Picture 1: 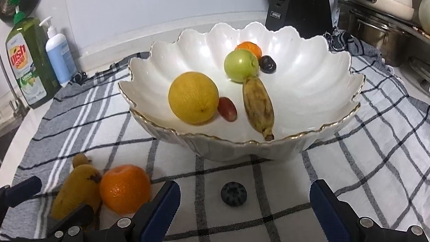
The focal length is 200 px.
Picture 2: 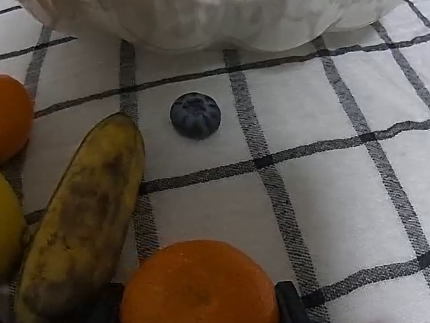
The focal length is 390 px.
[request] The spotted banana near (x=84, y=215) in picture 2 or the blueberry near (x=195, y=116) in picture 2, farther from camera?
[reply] the blueberry
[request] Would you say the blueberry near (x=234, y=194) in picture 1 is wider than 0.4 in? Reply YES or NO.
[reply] YES
